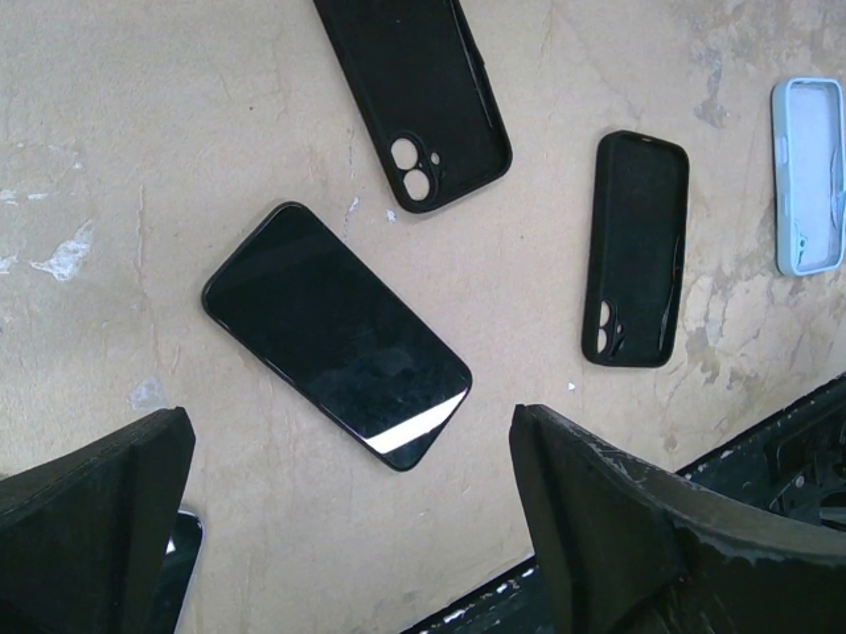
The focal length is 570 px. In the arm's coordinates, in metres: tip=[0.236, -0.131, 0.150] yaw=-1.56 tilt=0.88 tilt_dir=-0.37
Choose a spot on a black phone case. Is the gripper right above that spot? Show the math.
Black phone case: at (403, 42)
Going straight down, the gripper lands at: (247, 364)
Error right in the picture ~ 0.081 m
Error up in the picture ~ 0.168 m
Picture right, in the arm's axes = (cos(yaw), sin(yaw)) = (cos(-1.56), sin(-1.56)) = (0.011, -1.000)
Picture up, in the arm's axes = (-sin(yaw), cos(yaw)) = (1.000, 0.011)
Move = error right * picture right + error up * picture up = 0.081 * (0.011, -1.000) + 0.168 * (1.000, 0.011) = (0.169, -0.079) m
New position = tip + move = (0.236, -0.131) + (0.169, -0.079) = (0.405, -0.210) m
Length of the move = sqrt(0.169**2 + (-0.079)**2) = 0.187 m
Lined up (within 0.02 m)? 0.187 >= 0.02, so no
